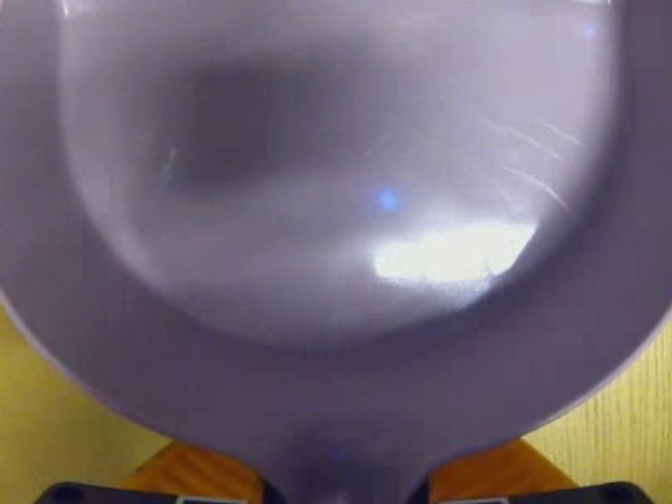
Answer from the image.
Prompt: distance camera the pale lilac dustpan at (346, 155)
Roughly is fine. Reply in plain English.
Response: About 14 centimeters.

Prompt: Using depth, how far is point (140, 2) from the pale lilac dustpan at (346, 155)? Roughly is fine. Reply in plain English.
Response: I'd say 8 centimeters.

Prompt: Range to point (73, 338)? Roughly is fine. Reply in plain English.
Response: About 12 centimeters.

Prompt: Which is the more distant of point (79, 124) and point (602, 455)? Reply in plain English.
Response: Point (602, 455) is deeper.

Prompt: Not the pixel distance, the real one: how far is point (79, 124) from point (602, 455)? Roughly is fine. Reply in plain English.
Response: About 26 centimeters apart.

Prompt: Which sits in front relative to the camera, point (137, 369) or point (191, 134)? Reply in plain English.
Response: Closer: point (137, 369)

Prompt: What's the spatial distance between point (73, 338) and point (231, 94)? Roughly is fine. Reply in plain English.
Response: Just about 9 centimeters.

